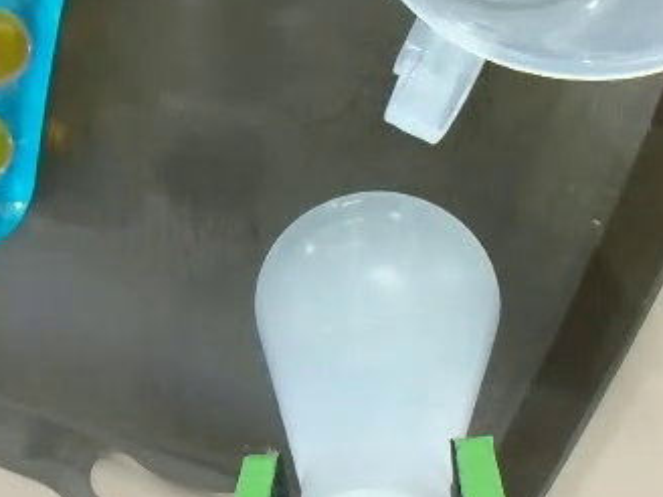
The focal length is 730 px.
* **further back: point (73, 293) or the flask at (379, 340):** Point (73, 293).
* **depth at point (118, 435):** 31.8cm.
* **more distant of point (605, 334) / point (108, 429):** Point (108, 429).
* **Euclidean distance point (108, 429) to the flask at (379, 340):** 18.6cm.
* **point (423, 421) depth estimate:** 15.8cm.
